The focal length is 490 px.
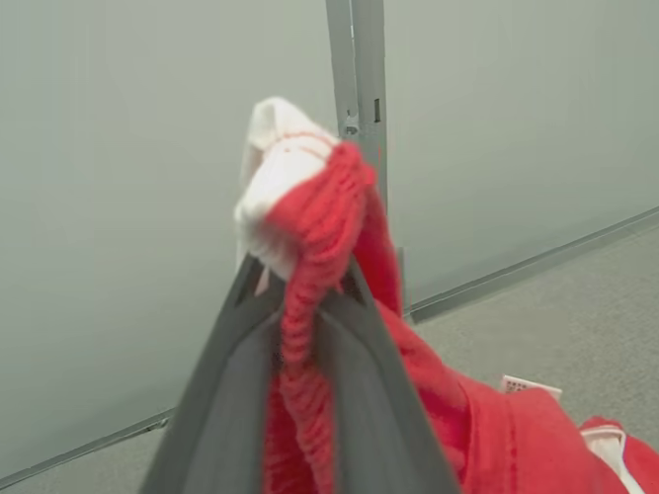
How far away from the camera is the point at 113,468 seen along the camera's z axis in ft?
1.382

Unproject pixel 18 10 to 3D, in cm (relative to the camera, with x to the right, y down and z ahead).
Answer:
(-29.1, -22.2, 41.1)

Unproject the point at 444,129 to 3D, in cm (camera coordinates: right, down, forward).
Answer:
(16.9, -17.3, 72.5)

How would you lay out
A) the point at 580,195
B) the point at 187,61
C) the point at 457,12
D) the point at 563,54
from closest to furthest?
the point at 187,61
the point at 457,12
the point at 563,54
the point at 580,195

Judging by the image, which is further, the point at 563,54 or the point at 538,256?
the point at 538,256

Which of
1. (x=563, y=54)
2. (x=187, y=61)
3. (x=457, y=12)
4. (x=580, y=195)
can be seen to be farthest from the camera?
(x=580, y=195)

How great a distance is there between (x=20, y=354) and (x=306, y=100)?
503 millimetres

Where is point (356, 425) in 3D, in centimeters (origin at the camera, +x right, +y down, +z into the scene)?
(0.4, 2.4, 6.8)

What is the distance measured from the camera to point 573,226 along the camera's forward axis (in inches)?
39.68

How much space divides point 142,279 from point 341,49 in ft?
1.291

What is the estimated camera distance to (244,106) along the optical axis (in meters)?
0.567

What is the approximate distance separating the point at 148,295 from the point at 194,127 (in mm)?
249

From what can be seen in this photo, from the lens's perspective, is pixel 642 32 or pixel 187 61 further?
pixel 642 32

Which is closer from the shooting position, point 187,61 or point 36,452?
point 187,61

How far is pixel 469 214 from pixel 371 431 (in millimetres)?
823

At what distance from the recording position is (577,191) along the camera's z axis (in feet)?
3.117

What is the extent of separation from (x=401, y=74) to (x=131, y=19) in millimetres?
347

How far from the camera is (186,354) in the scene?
73.9 cm

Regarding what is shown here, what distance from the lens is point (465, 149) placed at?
76.7 cm

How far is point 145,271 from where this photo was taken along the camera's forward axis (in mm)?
632

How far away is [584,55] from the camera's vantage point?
76.4cm

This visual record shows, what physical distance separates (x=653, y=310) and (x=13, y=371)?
30.08 inches

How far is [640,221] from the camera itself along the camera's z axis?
1081 millimetres
